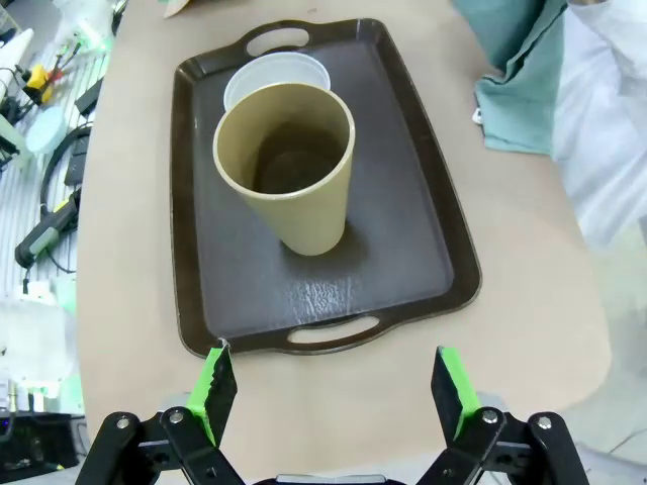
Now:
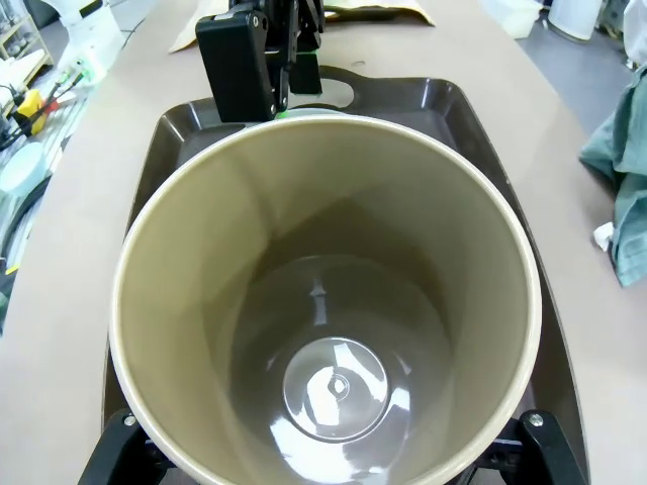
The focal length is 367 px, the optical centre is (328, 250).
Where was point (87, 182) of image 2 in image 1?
[125, 123]
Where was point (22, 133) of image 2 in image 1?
[34, 103]
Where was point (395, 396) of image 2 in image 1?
hidden
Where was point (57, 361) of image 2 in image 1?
[128, 240]
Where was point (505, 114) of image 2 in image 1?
[421, 37]
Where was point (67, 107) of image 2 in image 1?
[70, 73]
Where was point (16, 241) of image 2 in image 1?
[52, 188]
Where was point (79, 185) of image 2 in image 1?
[119, 126]
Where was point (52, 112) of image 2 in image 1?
[57, 80]
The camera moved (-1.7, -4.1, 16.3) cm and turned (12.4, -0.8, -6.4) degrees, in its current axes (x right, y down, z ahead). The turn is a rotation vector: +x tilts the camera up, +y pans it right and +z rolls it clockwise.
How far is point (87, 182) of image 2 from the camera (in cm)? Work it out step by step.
Match in image 1: (125, 123)
Lens distortion: too large to triangulate
Depth by eye ≈ 31.4 cm
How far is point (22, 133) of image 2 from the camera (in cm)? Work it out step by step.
Match in image 1: (34, 103)
Lens distortion: too large to triangulate
Depth by eye ≈ 58.3 cm
